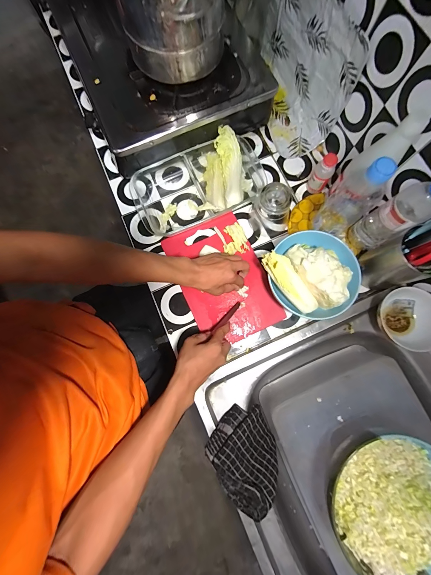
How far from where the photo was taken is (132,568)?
1148 mm

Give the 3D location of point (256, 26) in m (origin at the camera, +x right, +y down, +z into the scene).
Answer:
(0.099, -0.636, 0.568)

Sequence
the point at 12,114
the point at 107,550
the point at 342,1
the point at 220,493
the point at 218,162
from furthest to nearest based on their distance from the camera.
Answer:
1. the point at 12,114
2. the point at 220,493
3. the point at 218,162
4. the point at 342,1
5. the point at 107,550

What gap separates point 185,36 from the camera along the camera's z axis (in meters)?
0.385

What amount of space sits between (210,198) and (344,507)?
0.597 meters

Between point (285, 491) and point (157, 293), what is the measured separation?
51.6 centimetres

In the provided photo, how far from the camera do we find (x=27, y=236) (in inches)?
11.10

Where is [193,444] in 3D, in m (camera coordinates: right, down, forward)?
(-0.101, 0.723, 1.221)

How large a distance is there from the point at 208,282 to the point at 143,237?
0.741 ft

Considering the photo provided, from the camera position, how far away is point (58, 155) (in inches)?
56.66

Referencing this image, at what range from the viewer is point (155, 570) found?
1.172 m

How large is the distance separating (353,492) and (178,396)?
299 millimetres

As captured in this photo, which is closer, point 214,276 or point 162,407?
point 162,407

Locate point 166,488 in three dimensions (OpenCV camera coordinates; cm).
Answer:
(-21.7, 89.4, 119.3)

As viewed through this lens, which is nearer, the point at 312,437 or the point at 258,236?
the point at 312,437

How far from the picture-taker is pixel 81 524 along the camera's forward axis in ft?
1.017

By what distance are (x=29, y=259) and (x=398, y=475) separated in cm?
59.3

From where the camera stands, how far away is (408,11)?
315 mm

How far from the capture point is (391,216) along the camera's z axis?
417 mm

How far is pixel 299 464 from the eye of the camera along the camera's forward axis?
485 mm

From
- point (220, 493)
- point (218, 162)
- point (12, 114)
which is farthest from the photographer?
point (12, 114)

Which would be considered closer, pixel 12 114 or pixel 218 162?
pixel 218 162

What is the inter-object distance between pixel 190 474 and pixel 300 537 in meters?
0.759
